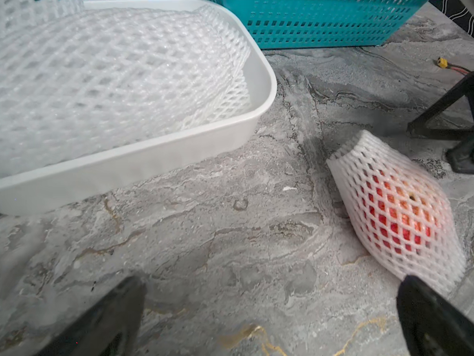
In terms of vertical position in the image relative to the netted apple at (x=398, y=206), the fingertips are further down.
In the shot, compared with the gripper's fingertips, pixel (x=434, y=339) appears lower.
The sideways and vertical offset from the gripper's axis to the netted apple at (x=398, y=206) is 96 mm to the right and 44 mm down.
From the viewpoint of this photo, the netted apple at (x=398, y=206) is 203 mm away.
